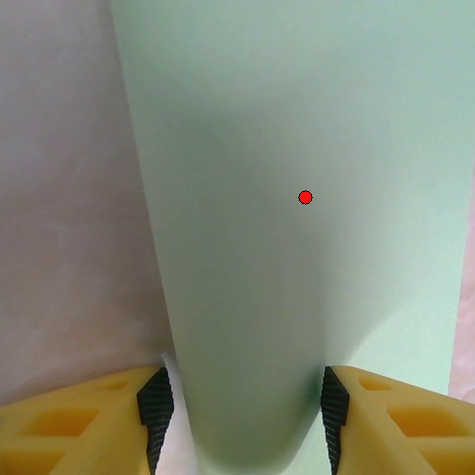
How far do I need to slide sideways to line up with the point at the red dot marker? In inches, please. Right by 0.6 in.
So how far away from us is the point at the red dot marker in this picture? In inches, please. 3.6 in.
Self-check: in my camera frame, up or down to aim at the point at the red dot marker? Up.
